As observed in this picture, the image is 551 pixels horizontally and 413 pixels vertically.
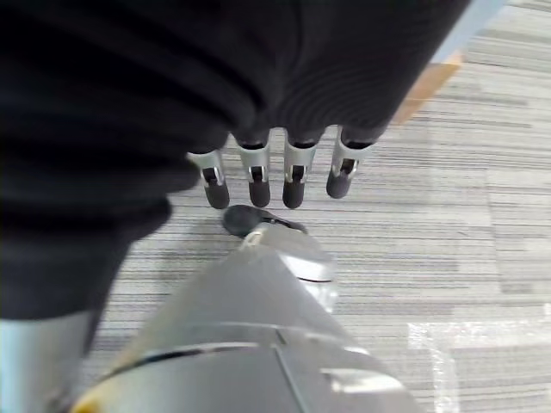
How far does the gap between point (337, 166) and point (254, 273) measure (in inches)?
3.25

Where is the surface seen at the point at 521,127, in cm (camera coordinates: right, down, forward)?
(62.6, -22.3, 65.4)

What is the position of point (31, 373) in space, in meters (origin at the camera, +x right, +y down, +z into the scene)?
(-0.074, 0.049, 0.086)

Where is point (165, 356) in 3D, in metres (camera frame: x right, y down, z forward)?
(-0.031, 0.044, 0.087)

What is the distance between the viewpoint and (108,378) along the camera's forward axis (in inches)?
3.55

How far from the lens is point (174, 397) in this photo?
2.95 inches

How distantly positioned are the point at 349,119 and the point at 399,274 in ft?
1.934

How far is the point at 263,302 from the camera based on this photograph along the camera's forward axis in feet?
0.286

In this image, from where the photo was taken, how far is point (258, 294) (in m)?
0.092

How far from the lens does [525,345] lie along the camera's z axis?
0.578 meters

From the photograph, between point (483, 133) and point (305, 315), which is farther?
point (483, 133)

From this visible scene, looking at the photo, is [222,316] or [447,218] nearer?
[222,316]

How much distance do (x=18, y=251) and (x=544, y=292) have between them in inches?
34.74

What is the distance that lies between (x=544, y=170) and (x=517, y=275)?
0.264m

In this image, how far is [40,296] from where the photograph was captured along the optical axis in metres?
0.068

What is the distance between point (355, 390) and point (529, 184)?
0.819 m

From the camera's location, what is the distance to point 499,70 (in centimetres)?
67.6

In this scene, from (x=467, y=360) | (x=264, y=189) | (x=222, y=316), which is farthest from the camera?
(x=467, y=360)

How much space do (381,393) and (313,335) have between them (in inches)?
1.08

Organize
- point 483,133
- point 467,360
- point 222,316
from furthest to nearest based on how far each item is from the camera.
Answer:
point 483,133 > point 467,360 > point 222,316

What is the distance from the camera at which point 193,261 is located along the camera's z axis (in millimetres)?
566

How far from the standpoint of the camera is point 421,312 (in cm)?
57.5

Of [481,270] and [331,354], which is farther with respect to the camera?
[481,270]
